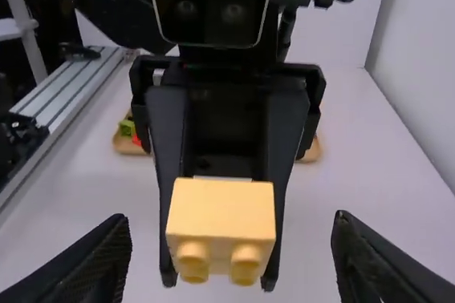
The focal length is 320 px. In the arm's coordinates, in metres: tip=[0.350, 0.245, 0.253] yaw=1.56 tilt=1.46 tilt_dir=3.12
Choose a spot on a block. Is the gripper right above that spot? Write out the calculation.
Block: at (221, 223)
Where the gripper would land: (230, 229)
Gap right in the picture: about -0.003 m
Gap up in the picture: about -0.001 m
Picture right, in the arm's axes = (cos(yaw), sin(yaw)) = (cos(1.56), sin(1.56)) = (0.011, 1.000)
Picture up, in the arm's axes = (-sin(yaw), cos(yaw)) = (-1.000, 0.011)
Move = gap right * picture right + gap up * picture up = -0.003 * (0.011, 1.000) + (-0.001) * (-1.000, 0.011) = (0.001, -0.003) m
Target = tip + move = (0.350, 0.245) + (0.001, -0.003) = (0.351, 0.242) m
Distance to move = sqrt(0.001^2 + (-0.003)^2) = 0.003 m
Lined up (within 0.02 m)? 0.003 < 0.02, so yes
